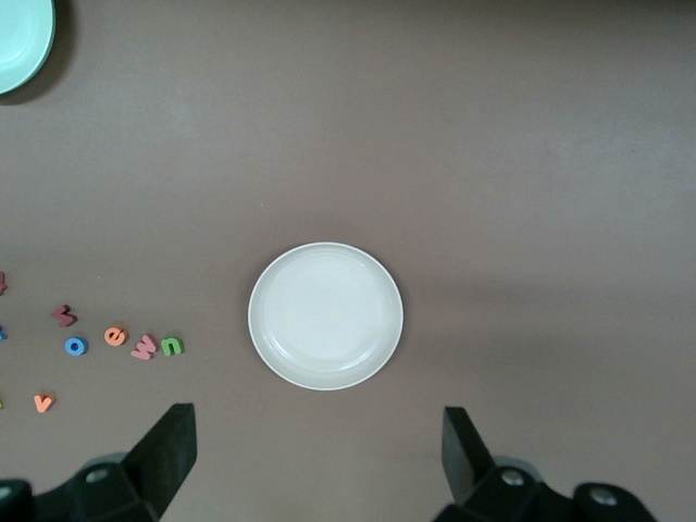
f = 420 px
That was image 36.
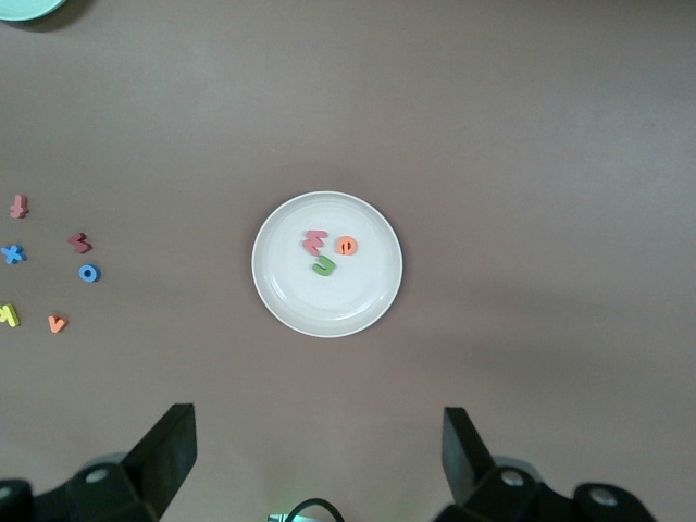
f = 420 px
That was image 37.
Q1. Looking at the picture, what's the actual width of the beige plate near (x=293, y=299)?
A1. About 7.9in

